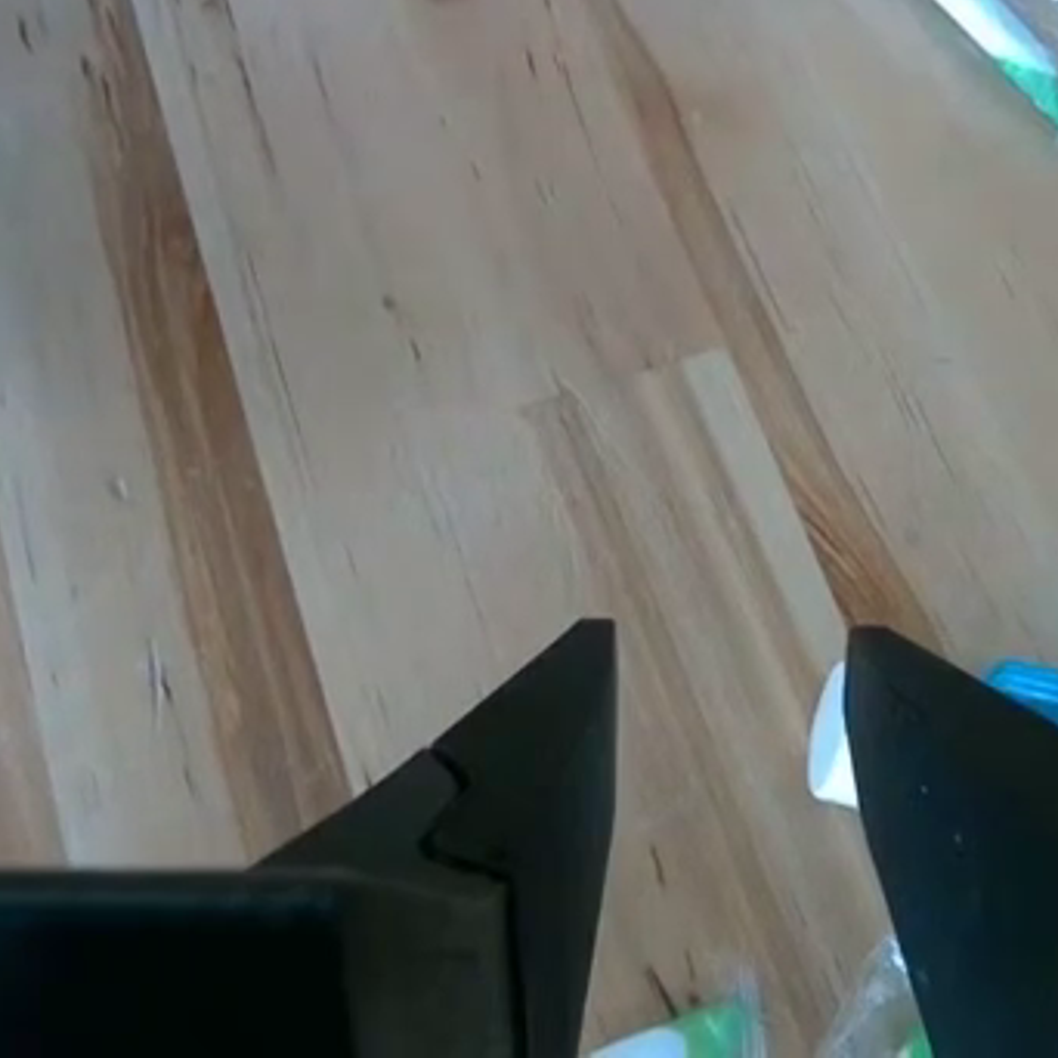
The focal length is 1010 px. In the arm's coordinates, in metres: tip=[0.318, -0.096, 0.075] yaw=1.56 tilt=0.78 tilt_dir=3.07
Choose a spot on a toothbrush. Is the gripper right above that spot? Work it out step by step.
Toothbrush: pixel (988, 17)
Spot straight below the gripper: (678, 785)
Error right in the image ≈ 0.066 m
Error up in the image ≈ 0.157 m
Image right, in the arm's axes = (cos(yaw), sin(yaw)) = (cos(1.56), sin(1.56)) = (0.011, 1.000)
Image up, in the arm's axes = (-sin(yaw), cos(yaw)) = (-1.000, 0.011)
Move = error right * image right + error up * image up = 0.066 * (0.011, 1.000) + 0.157 * (-1.000, 0.011) = (-0.156, 0.068) m
Target = tip + move = (0.318, -0.096) + (-0.156, 0.068) = (0.162, -0.028) m
Distance to move = sqrt((-0.156)^2 + 0.068^2) = 0.170 m
Lined up (within 0.02 m)? 0.170 >= 0.02, so no
